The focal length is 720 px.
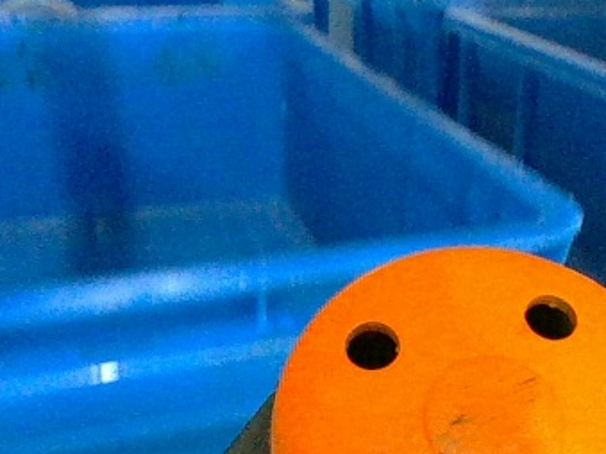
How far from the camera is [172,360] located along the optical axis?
0.199 metres

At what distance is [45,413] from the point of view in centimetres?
19.4

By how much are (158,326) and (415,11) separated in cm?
55.4

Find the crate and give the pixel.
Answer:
[236, 254]

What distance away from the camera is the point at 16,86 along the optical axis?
22.22 inches

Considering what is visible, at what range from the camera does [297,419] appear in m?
0.070

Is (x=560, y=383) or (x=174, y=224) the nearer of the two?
(x=560, y=383)

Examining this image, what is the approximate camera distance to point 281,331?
20.8 cm

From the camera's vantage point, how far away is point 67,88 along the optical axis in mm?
573

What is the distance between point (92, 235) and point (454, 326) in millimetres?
556

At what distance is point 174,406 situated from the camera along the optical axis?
203mm

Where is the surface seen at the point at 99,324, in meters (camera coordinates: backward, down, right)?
(-0.194, 0.026, -0.053)

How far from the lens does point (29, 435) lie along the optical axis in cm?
19.6

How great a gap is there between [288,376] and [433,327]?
0.016m

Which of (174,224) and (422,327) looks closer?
(422,327)

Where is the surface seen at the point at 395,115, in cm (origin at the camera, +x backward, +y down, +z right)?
(-39.0, -6.1, 5.1)
